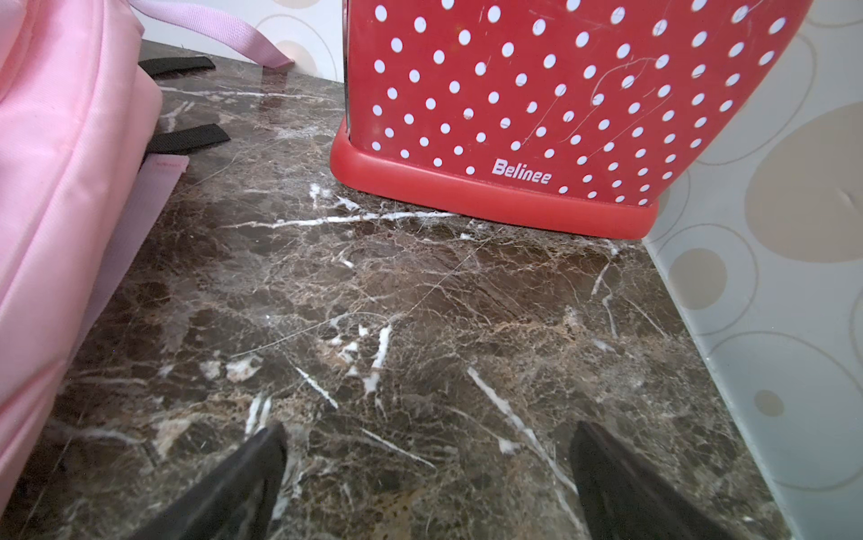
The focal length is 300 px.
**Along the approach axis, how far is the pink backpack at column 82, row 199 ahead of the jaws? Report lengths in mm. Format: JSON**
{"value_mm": 61}

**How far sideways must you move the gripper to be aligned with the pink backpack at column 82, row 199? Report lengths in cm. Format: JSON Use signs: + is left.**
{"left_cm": 14.6}

